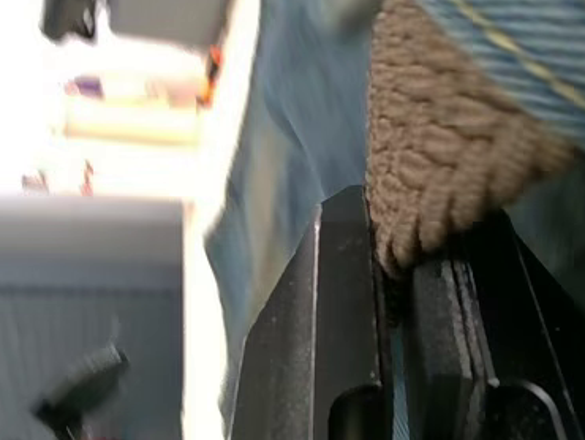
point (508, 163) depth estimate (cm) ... 5.9
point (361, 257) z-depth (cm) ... 6.8
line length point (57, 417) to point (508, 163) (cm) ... 34.5
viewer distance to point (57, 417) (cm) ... 35.2
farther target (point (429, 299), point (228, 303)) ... point (228, 303)
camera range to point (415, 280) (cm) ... 6.5
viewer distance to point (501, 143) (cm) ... 5.8
